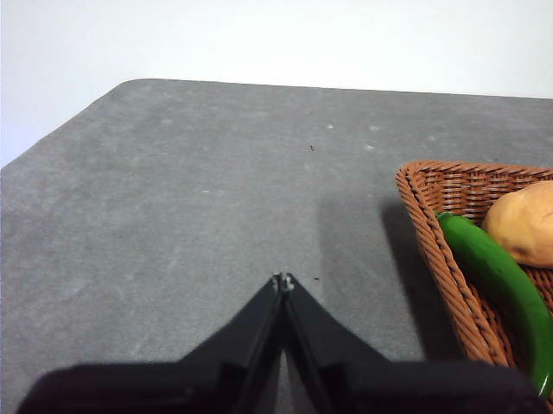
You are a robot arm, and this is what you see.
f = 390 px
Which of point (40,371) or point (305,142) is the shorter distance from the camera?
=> point (40,371)
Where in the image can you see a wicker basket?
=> (432,224)
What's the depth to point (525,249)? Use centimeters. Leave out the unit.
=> 28.7
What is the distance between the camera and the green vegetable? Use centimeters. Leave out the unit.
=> 25.4
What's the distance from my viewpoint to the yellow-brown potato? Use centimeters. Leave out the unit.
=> 28.7
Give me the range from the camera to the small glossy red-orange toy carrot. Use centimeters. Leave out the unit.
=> Not in this picture
